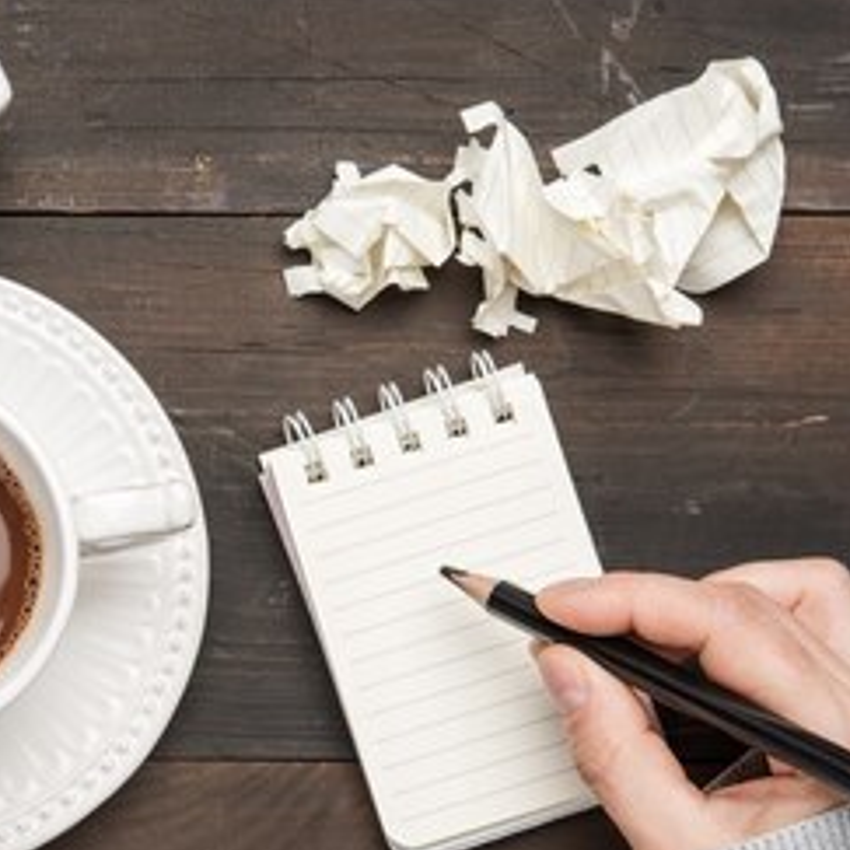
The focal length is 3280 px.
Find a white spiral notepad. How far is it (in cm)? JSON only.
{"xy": [414, 620], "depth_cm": 83.9}
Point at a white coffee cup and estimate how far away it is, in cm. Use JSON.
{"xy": [43, 494], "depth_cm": 78.9}
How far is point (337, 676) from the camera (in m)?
0.840
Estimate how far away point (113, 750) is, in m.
0.821
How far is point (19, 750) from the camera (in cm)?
81.9
